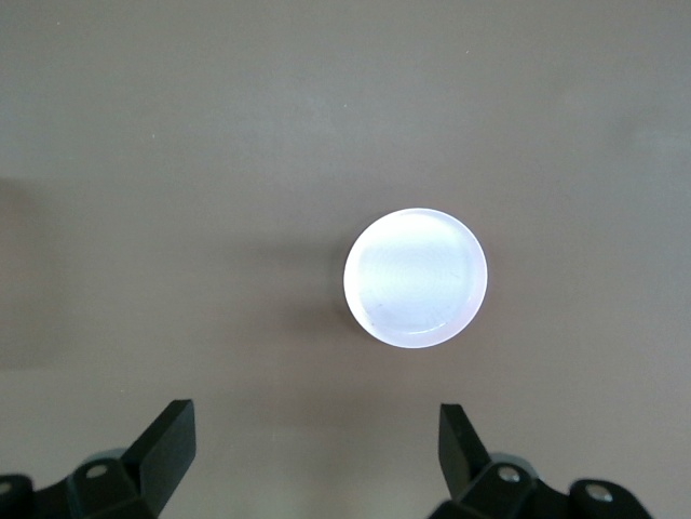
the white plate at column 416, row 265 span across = 19 centimeters.
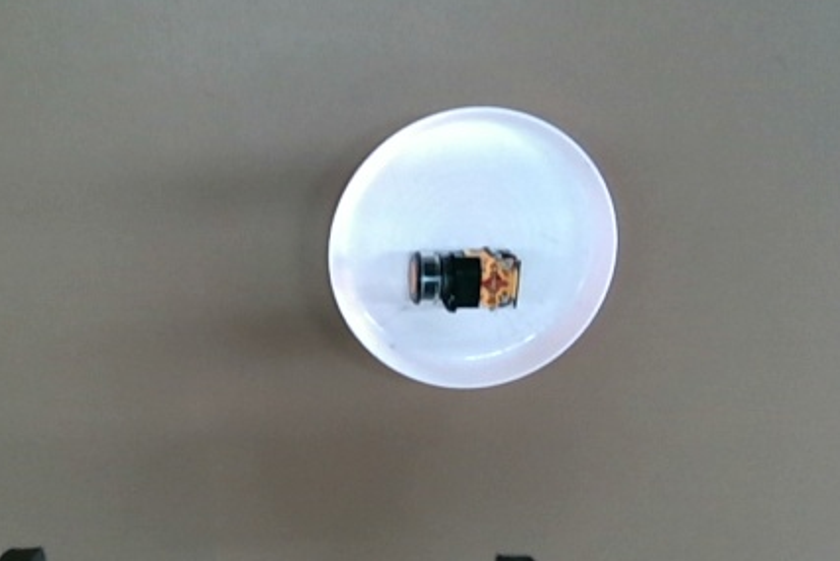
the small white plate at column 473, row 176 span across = 19 centimeters.
